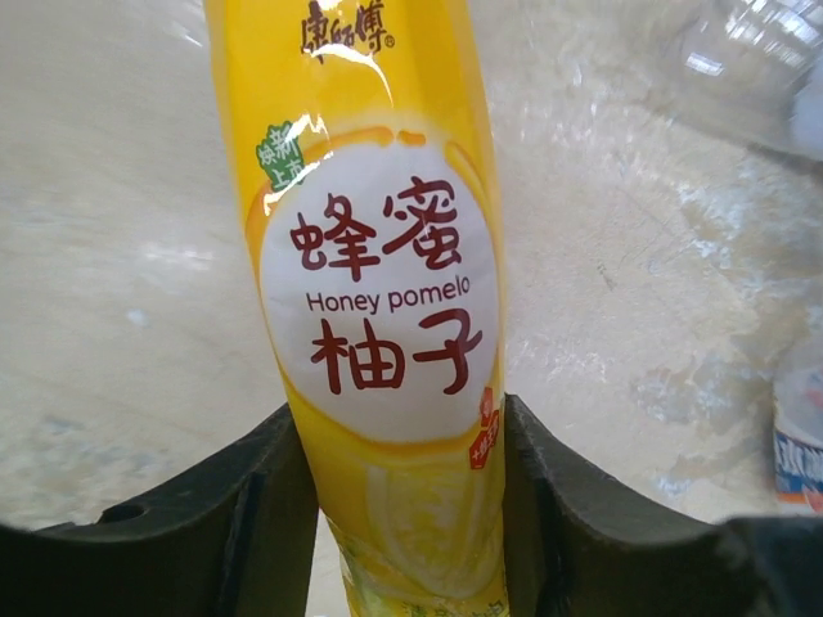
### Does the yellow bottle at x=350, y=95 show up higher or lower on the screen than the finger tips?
higher

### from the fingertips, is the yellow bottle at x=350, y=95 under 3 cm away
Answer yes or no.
no

